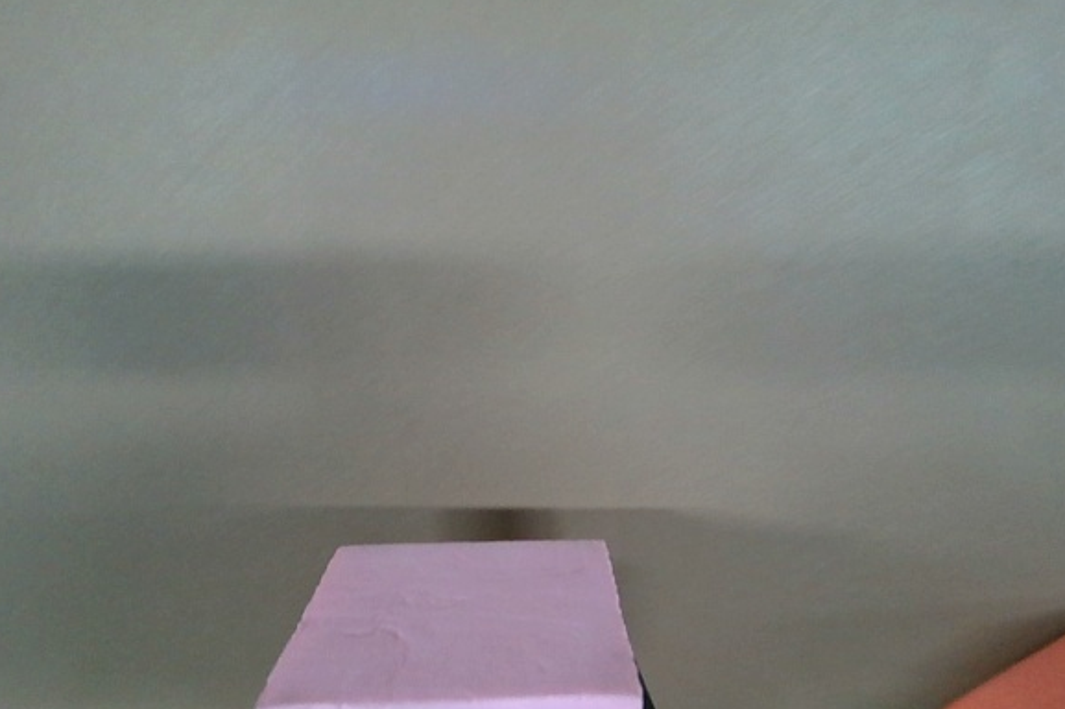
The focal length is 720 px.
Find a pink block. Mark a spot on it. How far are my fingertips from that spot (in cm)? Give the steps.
Where the fingertips would meet: pixel (468, 684), depth: about 16.4 cm
Pink block: pixel (451, 698), depth: about 11.2 cm
Forward = object depth - fingertip depth = 11.2 - 16.4 = -5.2 cm
Right of the fingertips: about 0.1 cm
Down from the fingertips: about -1.6 cm
Straight-line distance = sqrt(forward^2 + right^2 + down^2) = sqrt((-5.2)^2 + 0.1^2 + (-1.6)^2) = 5.4 cm
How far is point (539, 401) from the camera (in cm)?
19.4
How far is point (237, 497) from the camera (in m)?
0.207
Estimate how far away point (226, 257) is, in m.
0.188
